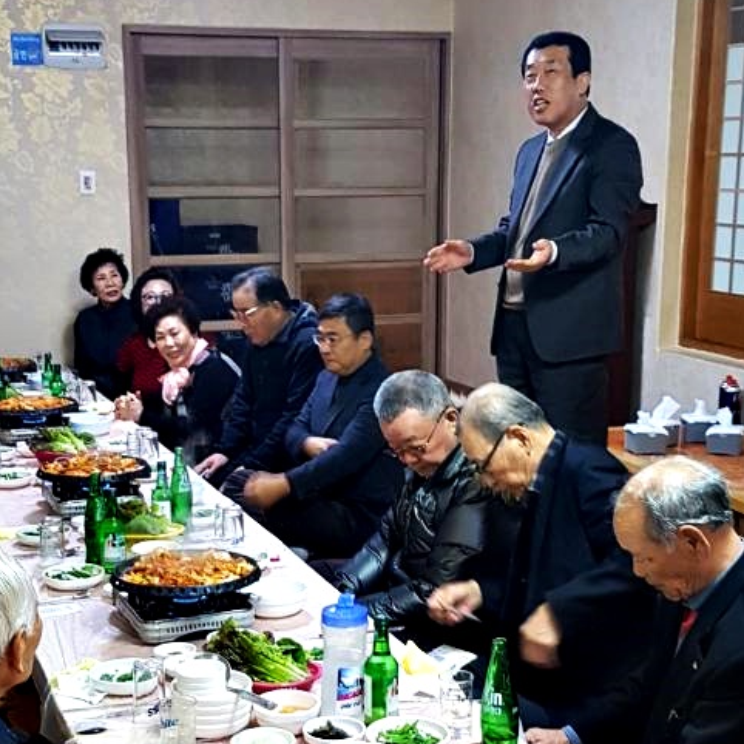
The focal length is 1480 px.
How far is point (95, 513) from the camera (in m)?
3.604
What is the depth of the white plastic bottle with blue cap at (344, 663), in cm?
271.9
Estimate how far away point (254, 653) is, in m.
2.838
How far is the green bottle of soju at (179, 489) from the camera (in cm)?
404.3
